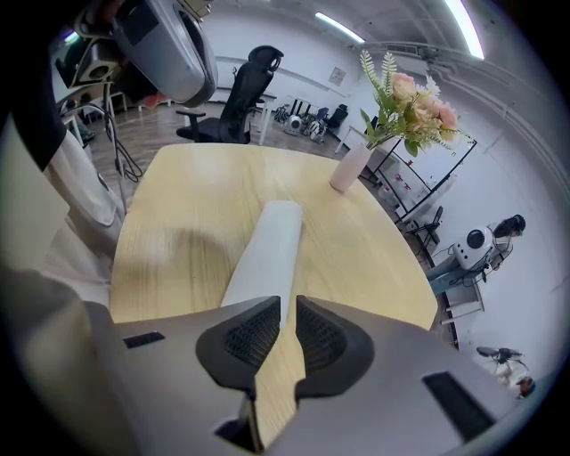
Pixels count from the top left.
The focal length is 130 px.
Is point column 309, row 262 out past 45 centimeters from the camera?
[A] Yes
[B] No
[B]
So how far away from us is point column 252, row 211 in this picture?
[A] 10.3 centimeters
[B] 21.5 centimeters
[B]
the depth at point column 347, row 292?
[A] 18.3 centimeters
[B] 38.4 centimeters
[A]
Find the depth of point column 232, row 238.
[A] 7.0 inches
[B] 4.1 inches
[A]
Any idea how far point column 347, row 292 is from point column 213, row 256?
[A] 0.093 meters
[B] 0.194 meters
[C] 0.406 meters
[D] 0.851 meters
[B]
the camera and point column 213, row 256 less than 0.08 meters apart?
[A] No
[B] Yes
[A]
